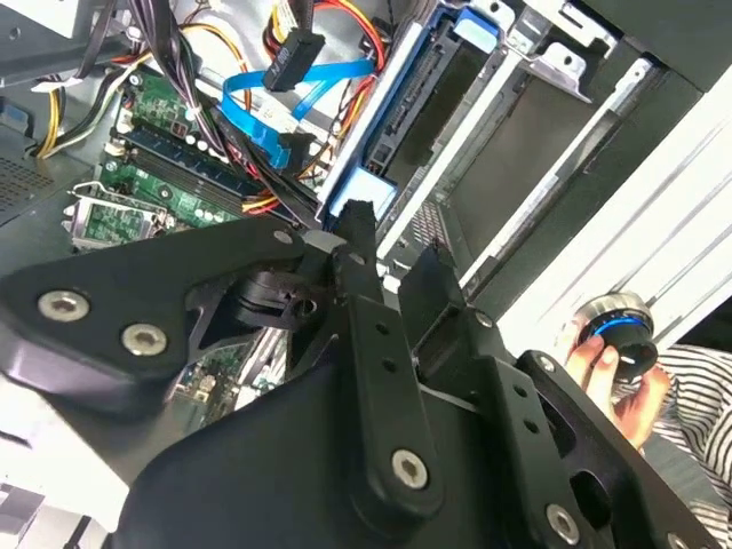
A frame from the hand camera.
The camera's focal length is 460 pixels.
Question: The point at <483, 144> is less than 600 mm from camera, true?
Answer: yes

Question: The point at <206, 176> is less than 730 mm from camera, true?
Answer: yes

Question: The point at <149, 427> is less than 110 mm from camera, true?
Answer: yes

Question: The point at <539, 468> is less than 140 mm from camera, true?
Answer: yes

Question: The point at <331, 514> is less than 39 mm from camera, true?
Answer: no

Question: The point at <440, 157> is less than 500 mm from camera, true?
Answer: yes

Question: What's the camera depth reading for the point at <120, 137> (mm)? Just the number.
Answer: 320

Question: What's the straight distance from the point at <440, 157> over to the point at <206, 176> (mm)? Just the number.
Answer: 199

